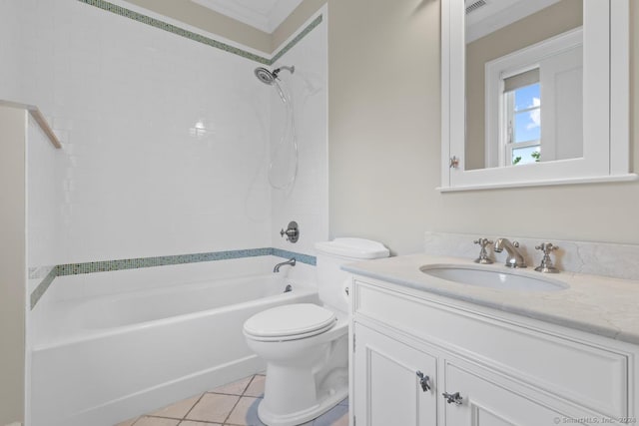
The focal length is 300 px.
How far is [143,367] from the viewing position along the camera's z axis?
4.96ft

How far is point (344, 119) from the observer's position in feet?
6.35

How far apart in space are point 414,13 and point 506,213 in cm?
109

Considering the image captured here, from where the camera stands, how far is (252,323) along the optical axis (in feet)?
4.66

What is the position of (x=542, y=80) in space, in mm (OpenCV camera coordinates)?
(809, -481, 1079)

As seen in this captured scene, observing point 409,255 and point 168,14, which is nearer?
point 409,255

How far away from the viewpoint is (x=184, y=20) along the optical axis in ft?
7.47

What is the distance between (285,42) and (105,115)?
58.8 inches

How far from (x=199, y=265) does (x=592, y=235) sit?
7.63 ft

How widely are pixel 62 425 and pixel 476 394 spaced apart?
1.72m

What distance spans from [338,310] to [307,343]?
1.32ft

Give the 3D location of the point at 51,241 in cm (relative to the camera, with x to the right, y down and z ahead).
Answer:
(-151, 16, 167)

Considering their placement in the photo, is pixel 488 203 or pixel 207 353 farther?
pixel 207 353

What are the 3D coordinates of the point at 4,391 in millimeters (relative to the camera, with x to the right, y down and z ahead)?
(-1064, 603, 1005)

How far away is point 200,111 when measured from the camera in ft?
7.72

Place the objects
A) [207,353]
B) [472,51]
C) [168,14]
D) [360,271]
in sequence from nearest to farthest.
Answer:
[360,271], [472,51], [207,353], [168,14]

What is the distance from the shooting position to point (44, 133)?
1476 mm

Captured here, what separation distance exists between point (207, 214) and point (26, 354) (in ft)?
4.56

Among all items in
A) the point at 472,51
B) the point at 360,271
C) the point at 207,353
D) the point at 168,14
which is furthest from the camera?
the point at 168,14

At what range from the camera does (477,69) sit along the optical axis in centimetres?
127

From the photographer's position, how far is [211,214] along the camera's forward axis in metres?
2.42

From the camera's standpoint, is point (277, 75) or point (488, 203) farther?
point (277, 75)

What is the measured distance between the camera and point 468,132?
4.22 feet
